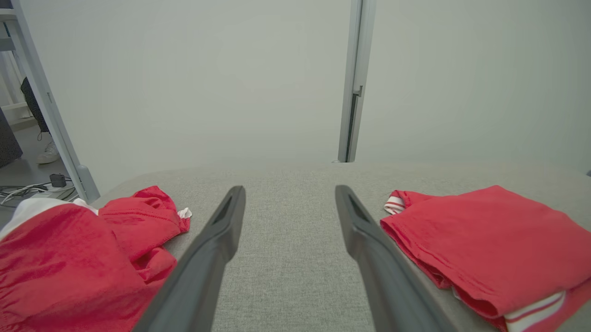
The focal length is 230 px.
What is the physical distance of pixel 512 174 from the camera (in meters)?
0.458

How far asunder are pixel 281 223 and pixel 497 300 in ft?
0.758

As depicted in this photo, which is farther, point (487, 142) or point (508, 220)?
point (487, 142)

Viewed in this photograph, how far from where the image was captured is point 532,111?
2.565 ft

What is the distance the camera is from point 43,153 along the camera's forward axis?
1.561 m

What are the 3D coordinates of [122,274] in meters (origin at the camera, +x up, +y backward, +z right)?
(-0.081, -0.180, -0.142)

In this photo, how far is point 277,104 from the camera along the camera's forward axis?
2.523 ft

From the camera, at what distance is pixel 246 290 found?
0.226 metres

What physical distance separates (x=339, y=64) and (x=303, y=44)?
0.419 ft

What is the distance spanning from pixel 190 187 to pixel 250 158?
17.53 inches

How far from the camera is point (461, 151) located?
0.853 m

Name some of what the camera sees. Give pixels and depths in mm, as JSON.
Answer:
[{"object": "crumpled garment", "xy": [69, 258], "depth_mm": 182}, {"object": "folded garment", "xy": [489, 239], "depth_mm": 235}]

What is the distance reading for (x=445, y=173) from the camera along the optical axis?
46.0cm

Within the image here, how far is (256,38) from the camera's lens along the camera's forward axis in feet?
2.219

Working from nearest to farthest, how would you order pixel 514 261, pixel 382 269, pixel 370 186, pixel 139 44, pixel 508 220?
pixel 382 269
pixel 514 261
pixel 508 220
pixel 370 186
pixel 139 44

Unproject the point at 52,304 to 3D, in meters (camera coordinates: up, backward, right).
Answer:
(-0.091, -0.147, -0.171)

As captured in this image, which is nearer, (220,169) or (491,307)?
(491,307)

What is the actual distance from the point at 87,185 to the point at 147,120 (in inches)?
15.99
